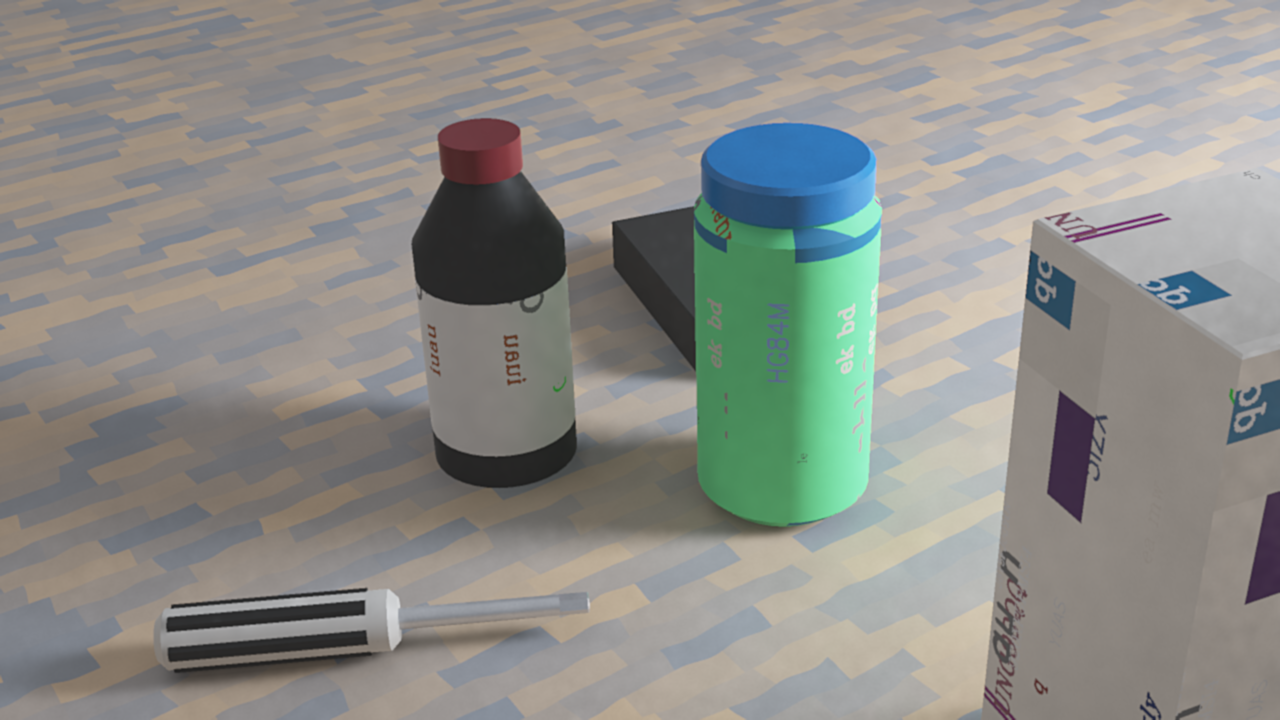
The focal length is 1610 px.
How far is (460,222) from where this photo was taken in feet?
1.89

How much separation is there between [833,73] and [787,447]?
1.573ft

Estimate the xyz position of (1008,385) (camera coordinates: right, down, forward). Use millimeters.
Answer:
(155, 11, 677)

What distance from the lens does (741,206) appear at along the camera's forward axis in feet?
1.75

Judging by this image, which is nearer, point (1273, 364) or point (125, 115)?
point (1273, 364)

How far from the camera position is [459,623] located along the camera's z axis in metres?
0.54

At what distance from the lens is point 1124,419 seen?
38.6cm

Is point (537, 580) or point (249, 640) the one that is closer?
point (249, 640)

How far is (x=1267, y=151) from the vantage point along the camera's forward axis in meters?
0.88

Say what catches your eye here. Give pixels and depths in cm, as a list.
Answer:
- jar (785,320): 54.5 cm

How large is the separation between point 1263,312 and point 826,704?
0.21 metres

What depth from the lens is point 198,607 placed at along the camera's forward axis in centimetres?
53.3

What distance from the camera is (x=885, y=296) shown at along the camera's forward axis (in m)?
0.75

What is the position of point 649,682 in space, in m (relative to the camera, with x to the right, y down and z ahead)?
(0.003, 0.105, 0.526)

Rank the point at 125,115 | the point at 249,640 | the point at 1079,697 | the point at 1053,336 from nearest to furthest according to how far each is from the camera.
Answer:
the point at 1053,336, the point at 1079,697, the point at 249,640, the point at 125,115

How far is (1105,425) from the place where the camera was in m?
0.39

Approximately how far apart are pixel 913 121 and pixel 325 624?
1.728 feet

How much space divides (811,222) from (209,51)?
657 millimetres
